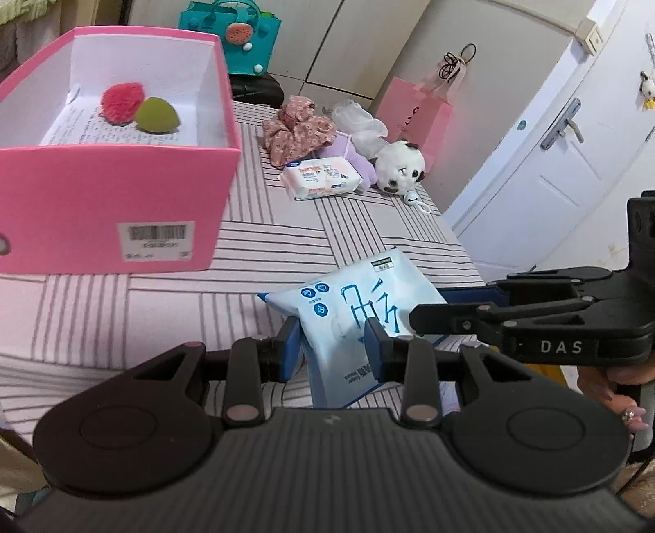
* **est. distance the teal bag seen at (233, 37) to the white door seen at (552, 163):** 44 inches
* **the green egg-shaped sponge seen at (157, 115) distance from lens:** 11 inches
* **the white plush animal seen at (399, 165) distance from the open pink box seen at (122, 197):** 13 inches
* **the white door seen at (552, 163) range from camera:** 33 inches
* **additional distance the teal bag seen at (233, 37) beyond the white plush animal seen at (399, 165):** 11 inches
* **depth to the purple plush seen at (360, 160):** 15 inches
